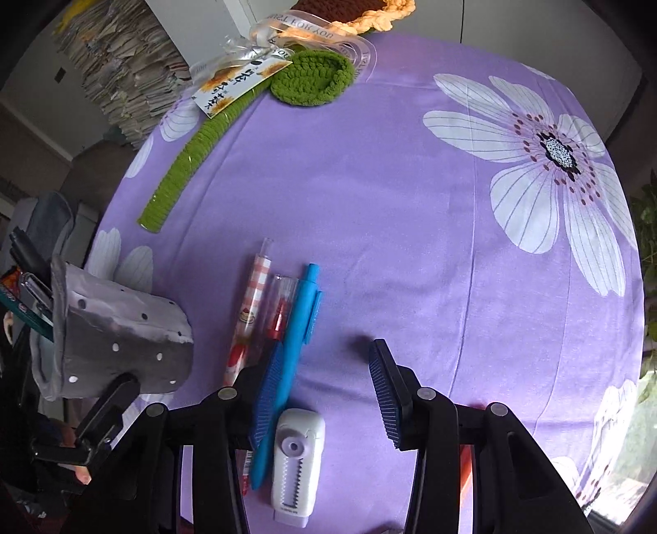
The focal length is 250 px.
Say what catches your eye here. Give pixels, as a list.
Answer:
- clear ribbon [306, 29]

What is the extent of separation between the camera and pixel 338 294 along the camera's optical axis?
0.452ft

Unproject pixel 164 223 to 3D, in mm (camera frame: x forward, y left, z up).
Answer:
(181, 139, 49)

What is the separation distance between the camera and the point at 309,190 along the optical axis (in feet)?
0.524

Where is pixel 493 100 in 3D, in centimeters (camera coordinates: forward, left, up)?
(15.6, -16.0, 17.2)

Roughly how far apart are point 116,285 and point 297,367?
0.380ft

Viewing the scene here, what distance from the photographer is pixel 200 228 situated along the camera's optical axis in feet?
0.558

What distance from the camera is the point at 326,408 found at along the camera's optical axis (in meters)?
0.122

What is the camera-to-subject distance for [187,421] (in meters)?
0.065

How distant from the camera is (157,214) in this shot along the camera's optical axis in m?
0.172

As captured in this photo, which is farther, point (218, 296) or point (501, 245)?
point (218, 296)

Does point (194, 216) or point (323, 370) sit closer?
point (323, 370)

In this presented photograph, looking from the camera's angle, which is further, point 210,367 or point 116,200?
point 116,200

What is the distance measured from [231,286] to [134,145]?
1.704 metres

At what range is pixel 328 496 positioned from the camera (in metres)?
0.107

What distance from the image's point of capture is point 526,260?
0.395 ft

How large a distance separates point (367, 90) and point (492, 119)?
11.6cm

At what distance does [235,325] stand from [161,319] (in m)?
0.046
